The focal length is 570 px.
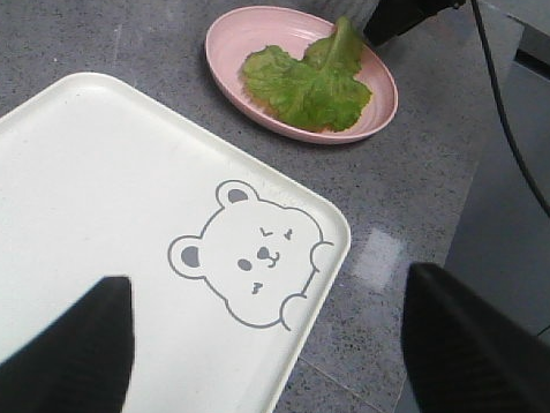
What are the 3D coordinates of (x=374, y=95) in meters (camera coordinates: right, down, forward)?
(0.102, -0.115, 0.585)

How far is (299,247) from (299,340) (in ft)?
0.259

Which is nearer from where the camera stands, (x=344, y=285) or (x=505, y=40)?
(x=344, y=285)

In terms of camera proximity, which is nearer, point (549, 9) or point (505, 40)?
point (505, 40)

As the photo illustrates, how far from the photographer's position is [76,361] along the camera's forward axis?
0.291 ft

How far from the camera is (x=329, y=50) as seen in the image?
577 millimetres

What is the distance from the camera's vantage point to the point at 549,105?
0.902 meters

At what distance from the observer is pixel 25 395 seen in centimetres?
7.7

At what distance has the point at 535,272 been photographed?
1.125m

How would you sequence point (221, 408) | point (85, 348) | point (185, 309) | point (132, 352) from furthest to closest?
point (185, 309), point (221, 408), point (132, 352), point (85, 348)

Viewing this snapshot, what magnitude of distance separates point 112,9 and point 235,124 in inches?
7.28

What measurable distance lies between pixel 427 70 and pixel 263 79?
0.779ft

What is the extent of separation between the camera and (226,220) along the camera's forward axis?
0.429m

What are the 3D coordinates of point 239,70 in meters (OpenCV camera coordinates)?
(-0.035, -0.132, 0.546)

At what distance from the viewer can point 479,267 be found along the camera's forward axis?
1.181 m

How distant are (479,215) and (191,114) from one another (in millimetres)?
752

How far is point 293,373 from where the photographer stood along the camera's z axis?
1.221 feet

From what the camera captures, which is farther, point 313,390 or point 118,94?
point 118,94

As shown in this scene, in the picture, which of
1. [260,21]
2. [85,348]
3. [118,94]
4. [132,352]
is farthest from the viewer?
[260,21]

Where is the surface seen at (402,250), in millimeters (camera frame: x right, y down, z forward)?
(104, 36, 470)

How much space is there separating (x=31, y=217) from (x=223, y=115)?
0.632 ft

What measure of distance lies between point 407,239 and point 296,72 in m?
0.185

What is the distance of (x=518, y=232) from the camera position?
1085 mm
